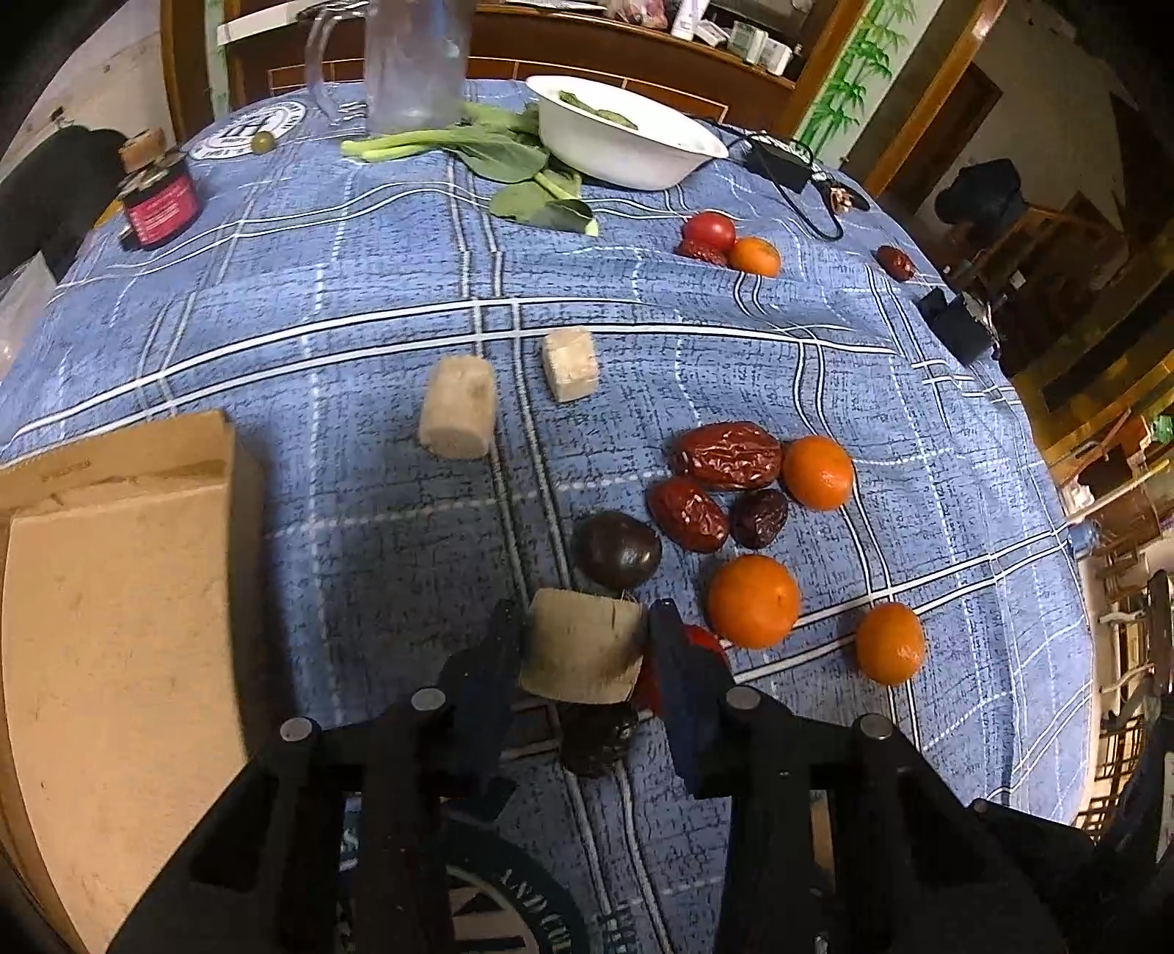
Q1. Width across the smooth dark round fruit, please. Give it in mm.
A1. 30 mm

Q2. Let me check the distance from the smooth dark round fruit at pixel (615,550) to the white bowl at pixel (630,139). Give it in mm.
A2. 238 mm

Q3. What distance separates the smooth dark round fruit from the camera (mm)?
A3. 141 mm

Q4. Which of these two is further from the camera: the blue checked cloth, the white bowl?
A4. the white bowl

